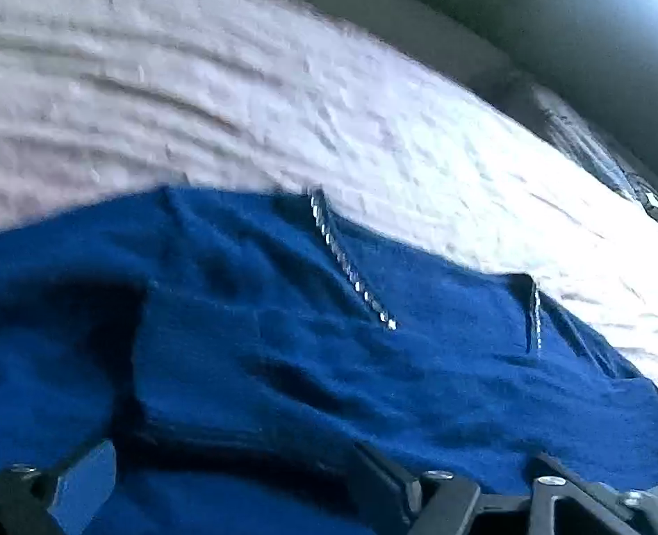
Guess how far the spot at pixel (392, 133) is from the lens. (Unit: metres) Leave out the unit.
0.439
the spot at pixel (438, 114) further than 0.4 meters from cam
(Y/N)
Y
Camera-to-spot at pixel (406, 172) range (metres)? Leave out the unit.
0.400
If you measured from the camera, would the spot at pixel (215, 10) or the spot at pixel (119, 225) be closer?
spot at pixel (119, 225)
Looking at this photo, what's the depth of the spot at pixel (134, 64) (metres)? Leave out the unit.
0.322
